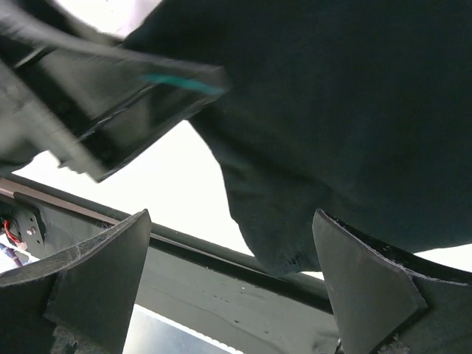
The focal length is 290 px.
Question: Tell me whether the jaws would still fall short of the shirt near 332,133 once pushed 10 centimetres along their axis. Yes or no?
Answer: No

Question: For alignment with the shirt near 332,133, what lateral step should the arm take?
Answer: 66 millimetres to the right

